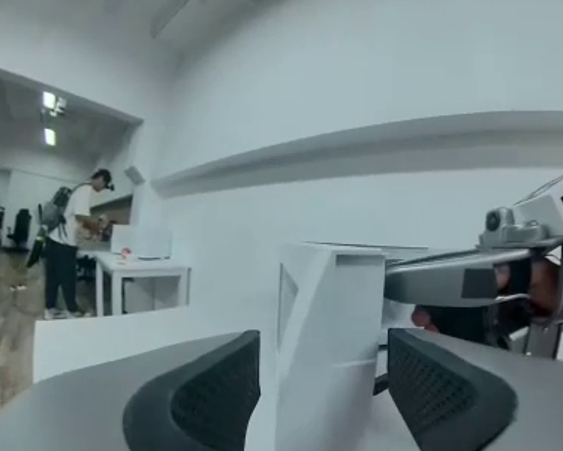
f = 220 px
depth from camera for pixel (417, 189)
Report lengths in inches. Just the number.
31.1
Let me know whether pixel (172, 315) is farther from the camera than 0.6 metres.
yes
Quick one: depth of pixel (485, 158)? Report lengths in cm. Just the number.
62.0
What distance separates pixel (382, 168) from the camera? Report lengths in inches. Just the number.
35.0
